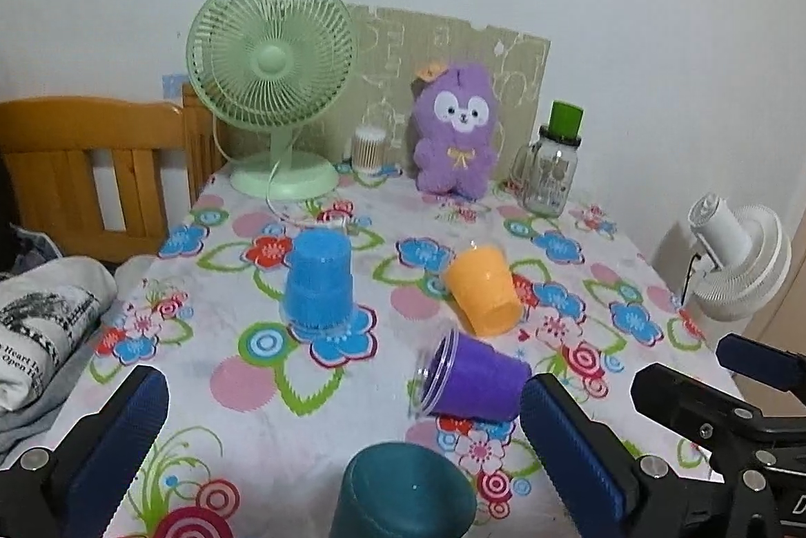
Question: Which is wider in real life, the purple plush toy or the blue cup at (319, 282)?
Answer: the purple plush toy

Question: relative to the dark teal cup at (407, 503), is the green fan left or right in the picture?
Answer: left

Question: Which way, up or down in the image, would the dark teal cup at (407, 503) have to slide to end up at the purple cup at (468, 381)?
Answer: up

